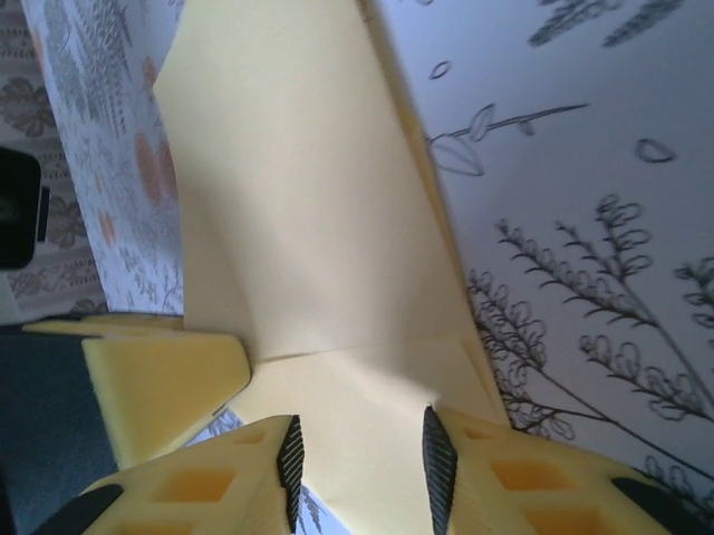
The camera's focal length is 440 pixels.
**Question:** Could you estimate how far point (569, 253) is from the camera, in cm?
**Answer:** 6.4 cm

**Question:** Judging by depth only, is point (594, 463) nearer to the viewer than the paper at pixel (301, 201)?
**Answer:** yep

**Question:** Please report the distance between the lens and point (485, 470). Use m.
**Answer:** 0.066 m

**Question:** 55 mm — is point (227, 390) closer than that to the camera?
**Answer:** nope

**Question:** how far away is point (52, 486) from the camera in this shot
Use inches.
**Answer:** 4.0 in

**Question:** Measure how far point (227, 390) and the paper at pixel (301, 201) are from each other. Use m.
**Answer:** 0.057 m

